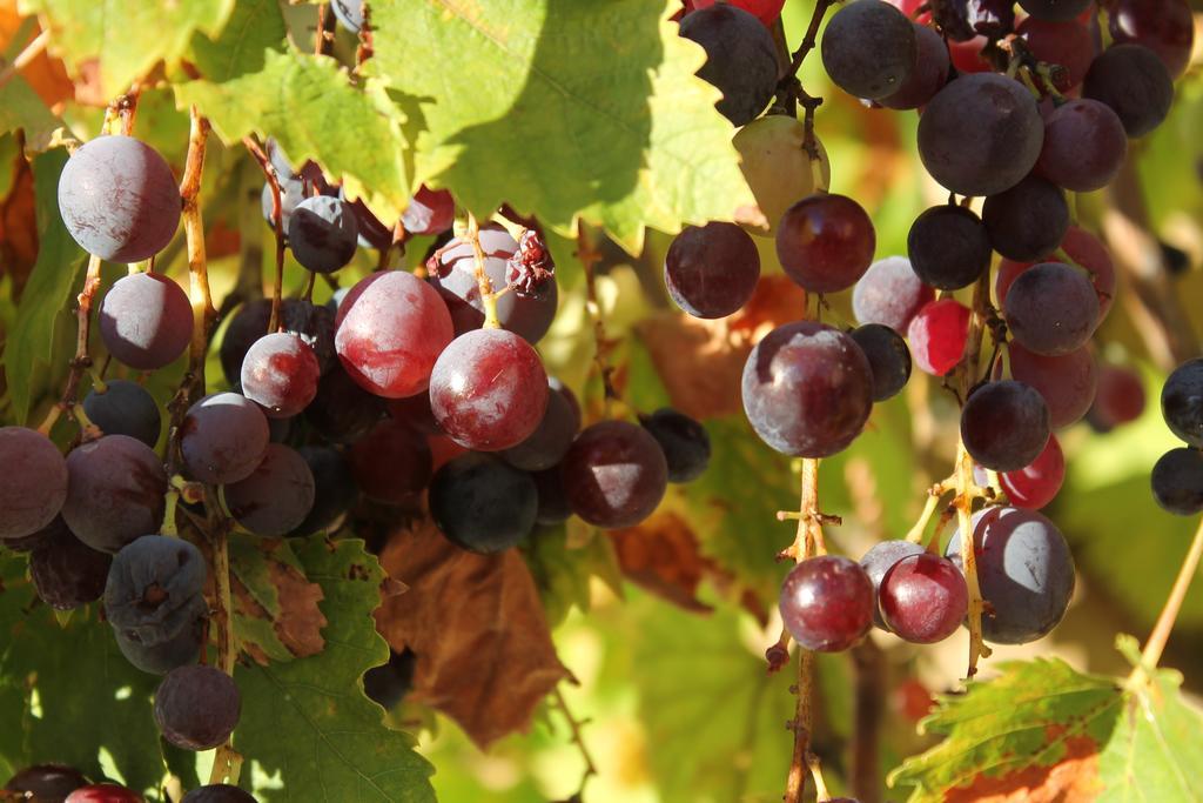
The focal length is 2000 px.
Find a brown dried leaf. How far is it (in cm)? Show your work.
Pixel: (469, 633)
Edge pixels: (407, 529), (528, 725)
Span in pixels = √((528 − 407)² + (725 − 529)²) = 230 px
True span ≈ 3.3 cm
Depth = focal length × true span / span in pixels = 2000 × 3.3 / 230 = 28.7 cm
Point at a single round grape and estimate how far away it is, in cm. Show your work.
Pixel: (1019, 573)
Edge pixels: (1002, 507), (1035, 640)
Span in pixels = √((1035 − 1002)² + (640 − 507)²) = 137 px
True span ≈ 1.6 cm
Depth = focal length × true span / span in pixels = 2000 × 1.6 / 137 = 23.4 cm
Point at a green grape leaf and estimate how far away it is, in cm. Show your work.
Pixel: (315, 122)
Edge pixels: (179, 85), (407, 168)
Span in pixels = √((407 − 179)² + (168 − 85)²) = 243 px
True span ≈ 2.7 cm
Depth = focal length × true span / span in pixels = 2000 × 2.7 / 243 = 22.2 cm
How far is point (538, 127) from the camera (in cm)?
23.1
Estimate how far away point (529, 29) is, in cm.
23.4
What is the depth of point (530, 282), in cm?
23.4
